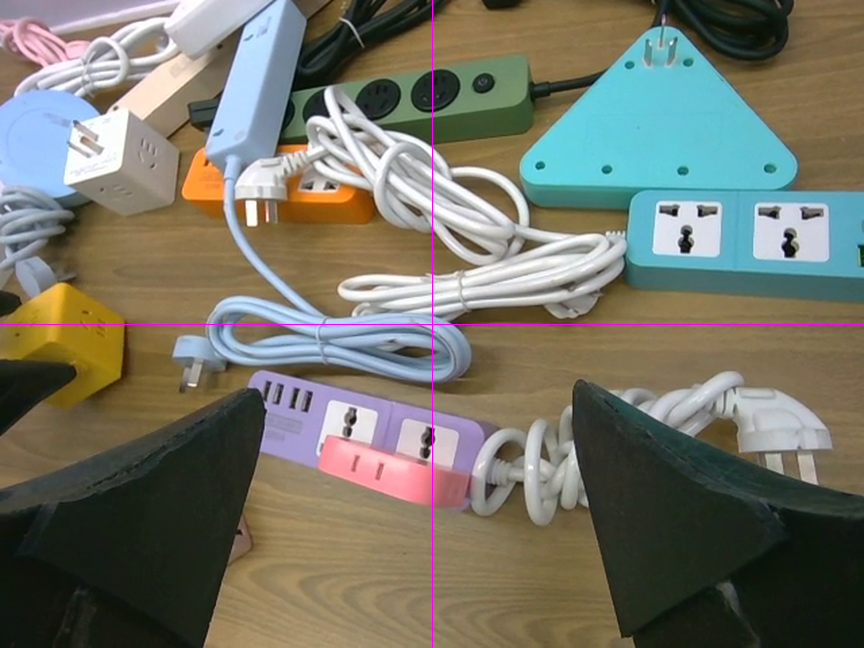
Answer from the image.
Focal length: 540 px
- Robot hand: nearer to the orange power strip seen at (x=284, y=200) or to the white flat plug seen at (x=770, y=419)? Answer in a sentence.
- The answer is the white flat plug.
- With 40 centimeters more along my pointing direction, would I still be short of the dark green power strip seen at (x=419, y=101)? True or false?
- false
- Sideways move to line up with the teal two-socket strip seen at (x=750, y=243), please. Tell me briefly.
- Should be 17.1 centimeters to the right.
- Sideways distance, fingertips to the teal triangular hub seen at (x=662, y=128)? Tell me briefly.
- 14.1 centimeters to the right, approximately.
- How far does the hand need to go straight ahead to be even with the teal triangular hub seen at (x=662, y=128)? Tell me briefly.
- 20.9 centimeters in the pointing direction.
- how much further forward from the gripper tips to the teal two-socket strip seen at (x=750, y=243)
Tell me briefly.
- Roughly 13.0 centimeters.
